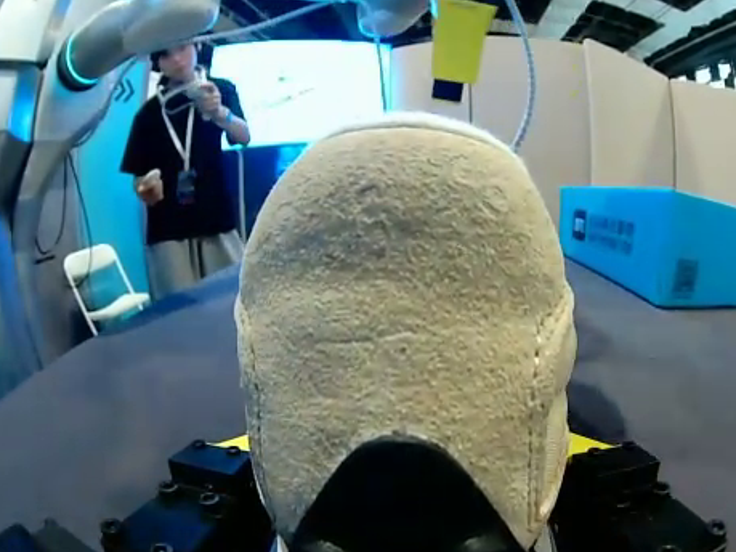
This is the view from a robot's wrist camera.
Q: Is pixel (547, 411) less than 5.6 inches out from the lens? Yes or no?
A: yes
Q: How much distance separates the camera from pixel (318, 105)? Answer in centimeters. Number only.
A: 169.7
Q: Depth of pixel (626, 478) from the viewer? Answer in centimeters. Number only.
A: 5.2
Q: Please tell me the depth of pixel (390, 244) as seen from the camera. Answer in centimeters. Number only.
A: 6.4
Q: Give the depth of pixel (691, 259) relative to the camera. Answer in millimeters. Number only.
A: 259
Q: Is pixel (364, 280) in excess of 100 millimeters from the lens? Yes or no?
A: no
